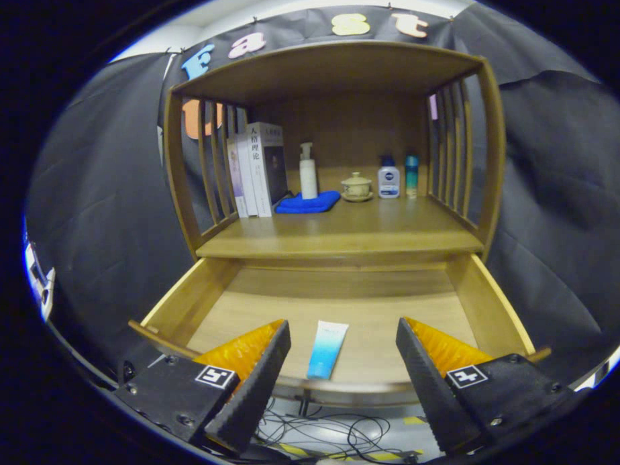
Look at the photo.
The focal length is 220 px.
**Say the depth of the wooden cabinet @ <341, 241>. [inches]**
13.9 inches.

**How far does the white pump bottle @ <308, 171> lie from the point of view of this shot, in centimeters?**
57.9 centimeters.

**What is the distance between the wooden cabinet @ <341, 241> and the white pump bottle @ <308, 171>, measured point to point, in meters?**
0.314 meters.

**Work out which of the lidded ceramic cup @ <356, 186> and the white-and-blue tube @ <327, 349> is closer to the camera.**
The white-and-blue tube.

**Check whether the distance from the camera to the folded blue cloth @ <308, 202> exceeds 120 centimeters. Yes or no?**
No.

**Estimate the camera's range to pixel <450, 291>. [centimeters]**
32.8 centimeters.

